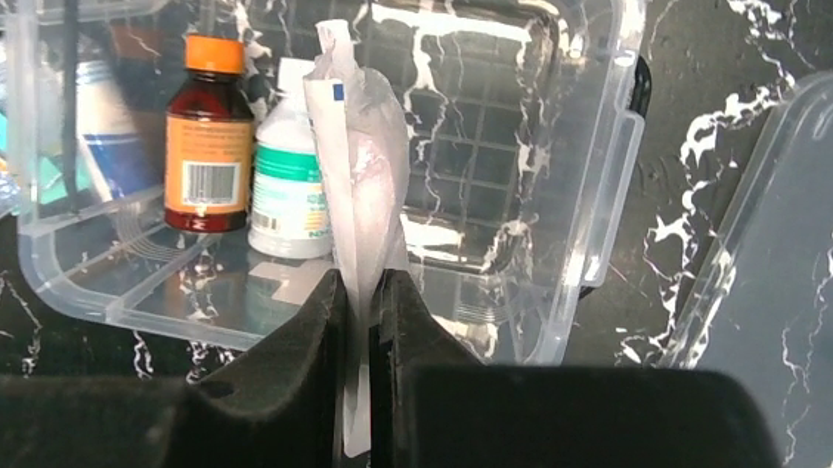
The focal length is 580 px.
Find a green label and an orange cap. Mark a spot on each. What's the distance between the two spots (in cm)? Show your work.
Green label: pixel (288, 188), depth ≈ 28.8 cm
Orange cap: pixel (214, 55), depth ≈ 28.6 cm
Gap in the image plane ≈ 7.5 cm
Depth gap = 28.8 − 28.6 = 0.2 cm
Distance = √(gap in the image plane² + depth gap²) = √(7.5² + 0.2²) = 7.5 cm
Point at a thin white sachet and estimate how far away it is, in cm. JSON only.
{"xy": [359, 138], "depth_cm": 13.6}
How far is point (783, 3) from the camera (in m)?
0.284
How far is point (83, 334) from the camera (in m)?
0.376
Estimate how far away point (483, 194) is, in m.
0.323
